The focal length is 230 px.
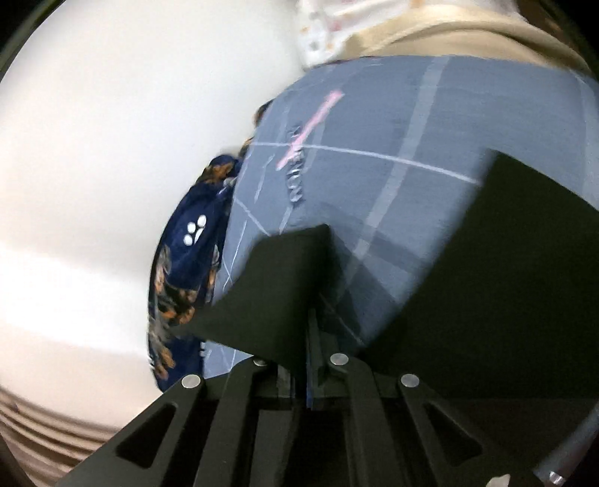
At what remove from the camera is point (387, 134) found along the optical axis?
0.165m

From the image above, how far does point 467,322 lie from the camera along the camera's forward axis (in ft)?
0.322

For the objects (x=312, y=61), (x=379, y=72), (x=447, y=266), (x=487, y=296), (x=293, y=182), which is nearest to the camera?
(x=487, y=296)

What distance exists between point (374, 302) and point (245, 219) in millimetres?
305

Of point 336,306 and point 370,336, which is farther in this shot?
point 336,306

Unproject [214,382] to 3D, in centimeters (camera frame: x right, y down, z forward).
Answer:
(-3.1, 4.7, 7.2)

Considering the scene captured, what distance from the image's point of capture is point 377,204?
168 millimetres

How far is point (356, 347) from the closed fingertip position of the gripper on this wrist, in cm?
6.3

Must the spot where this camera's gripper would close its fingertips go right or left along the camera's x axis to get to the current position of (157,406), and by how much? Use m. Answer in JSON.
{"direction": "left", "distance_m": 0.046}

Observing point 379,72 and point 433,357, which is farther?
point 379,72

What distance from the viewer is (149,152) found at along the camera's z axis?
45.0cm

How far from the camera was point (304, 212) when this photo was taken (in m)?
0.249

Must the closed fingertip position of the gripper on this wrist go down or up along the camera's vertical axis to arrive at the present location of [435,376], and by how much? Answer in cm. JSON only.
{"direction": "down", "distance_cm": 3.6}

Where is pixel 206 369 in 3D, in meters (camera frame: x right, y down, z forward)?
(-0.236, 0.294, 0.509)

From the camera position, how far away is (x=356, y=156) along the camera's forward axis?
193mm

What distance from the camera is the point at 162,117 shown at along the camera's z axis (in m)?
0.423

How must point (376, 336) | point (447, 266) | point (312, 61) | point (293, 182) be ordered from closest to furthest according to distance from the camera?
point (447, 266)
point (376, 336)
point (293, 182)
point (312, 61)

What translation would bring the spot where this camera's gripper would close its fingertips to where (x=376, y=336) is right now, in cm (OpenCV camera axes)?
(5.4, 2.1, 2.0)

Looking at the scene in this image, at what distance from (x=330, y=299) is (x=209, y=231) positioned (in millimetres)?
368

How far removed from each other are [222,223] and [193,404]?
466mm

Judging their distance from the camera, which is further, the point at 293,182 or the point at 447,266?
the point at 293,182

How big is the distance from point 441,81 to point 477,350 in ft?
0.636

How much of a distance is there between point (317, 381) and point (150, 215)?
0.619 m

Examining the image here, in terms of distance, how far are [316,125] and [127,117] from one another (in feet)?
1.643

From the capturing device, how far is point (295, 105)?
315 mm

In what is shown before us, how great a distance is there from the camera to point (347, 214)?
0.195 metres

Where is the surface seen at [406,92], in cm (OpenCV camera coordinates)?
(9.4, -14.2, 14.8)
